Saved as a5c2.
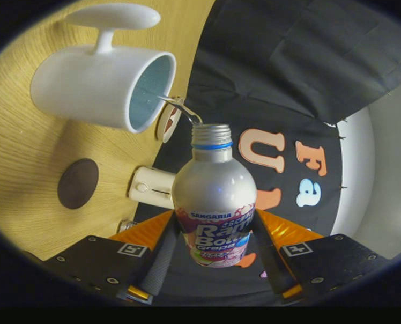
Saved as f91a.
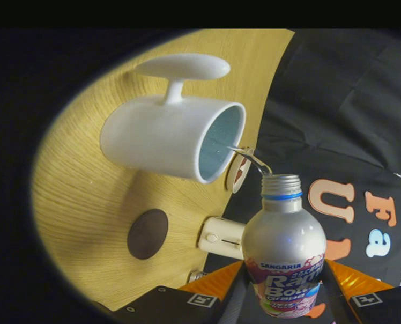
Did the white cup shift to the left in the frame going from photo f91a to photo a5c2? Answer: Yes.
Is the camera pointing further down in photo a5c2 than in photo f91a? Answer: Yes.
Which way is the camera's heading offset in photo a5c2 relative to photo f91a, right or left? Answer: Right.
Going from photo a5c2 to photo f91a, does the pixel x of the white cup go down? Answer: No.
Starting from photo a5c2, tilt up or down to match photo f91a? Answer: Up.
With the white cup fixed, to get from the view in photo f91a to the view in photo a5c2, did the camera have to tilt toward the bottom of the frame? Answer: Yes.
